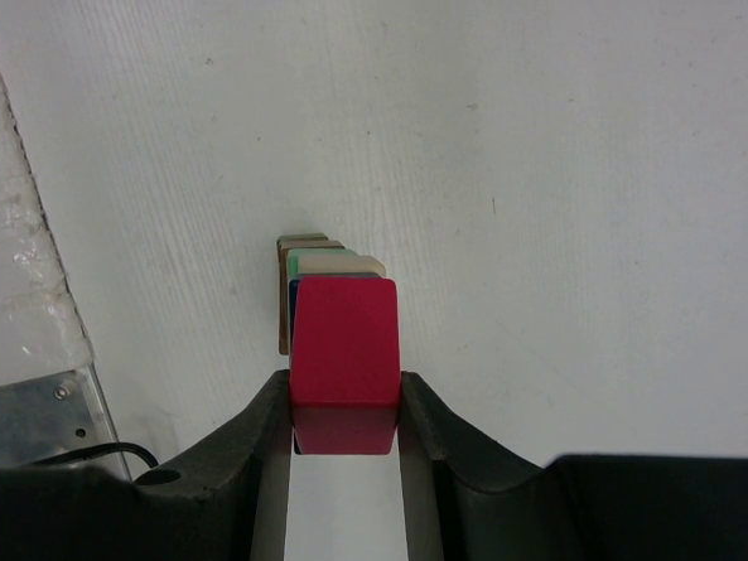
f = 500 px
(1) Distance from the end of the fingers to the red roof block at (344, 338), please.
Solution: I estimate 0.5 inches.
